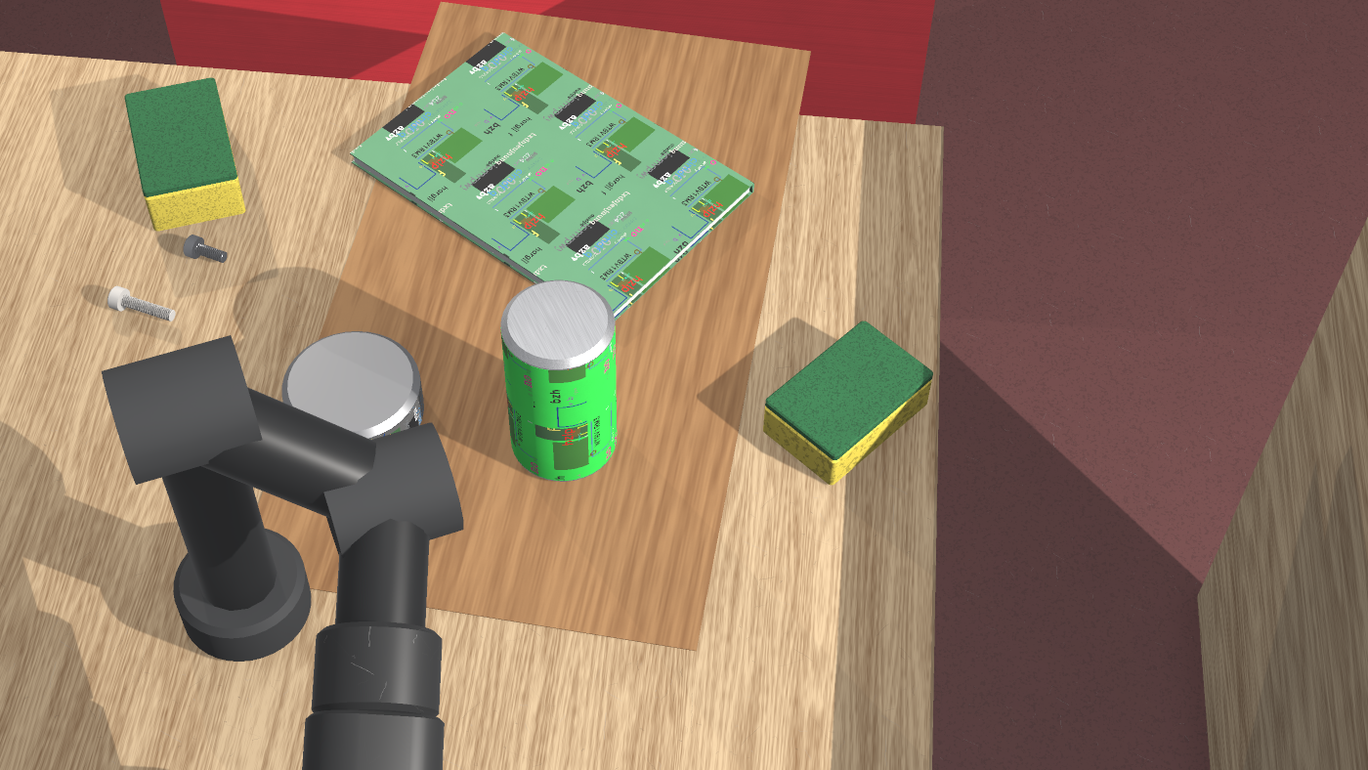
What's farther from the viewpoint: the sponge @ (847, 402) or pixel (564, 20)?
Pixel (564, 20) is deeper.
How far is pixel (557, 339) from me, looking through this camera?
The camera is 1.11 m from pixel (557, 339).
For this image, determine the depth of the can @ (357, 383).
About 1.20 m from the camera.
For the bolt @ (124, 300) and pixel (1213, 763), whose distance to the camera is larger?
Pixel (1213, 763).
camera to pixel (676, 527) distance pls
That's 1.18 m.
